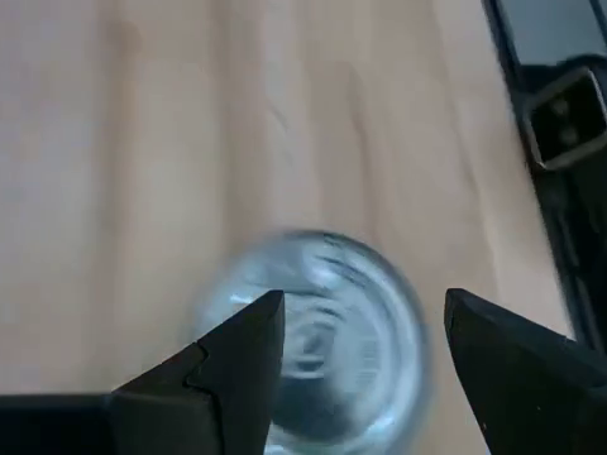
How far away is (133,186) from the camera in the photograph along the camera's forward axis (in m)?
0.17

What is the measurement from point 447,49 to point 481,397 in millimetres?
238

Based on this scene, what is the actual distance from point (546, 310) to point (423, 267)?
0.08 metres

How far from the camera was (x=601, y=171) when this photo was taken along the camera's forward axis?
24.1 centimetres

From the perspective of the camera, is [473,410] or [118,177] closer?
[473,410]

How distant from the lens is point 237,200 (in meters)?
0.18

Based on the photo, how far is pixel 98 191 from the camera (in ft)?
0.56

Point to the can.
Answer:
(323, 335)

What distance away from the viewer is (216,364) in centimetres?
6.7

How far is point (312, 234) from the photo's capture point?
18.9 centimetres

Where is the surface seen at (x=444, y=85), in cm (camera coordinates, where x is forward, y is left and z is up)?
(24.8, -8.7, 8.8)

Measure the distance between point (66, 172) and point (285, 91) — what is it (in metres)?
0.11

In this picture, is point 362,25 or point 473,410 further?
point 362,25

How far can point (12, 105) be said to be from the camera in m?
0.17

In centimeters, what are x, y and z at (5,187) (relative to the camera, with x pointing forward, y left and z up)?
(16.0, 11.2, 1.5)

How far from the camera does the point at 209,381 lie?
2.43 inches

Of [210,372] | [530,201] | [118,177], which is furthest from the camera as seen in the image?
[530,201]

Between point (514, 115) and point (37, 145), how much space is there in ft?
0.85
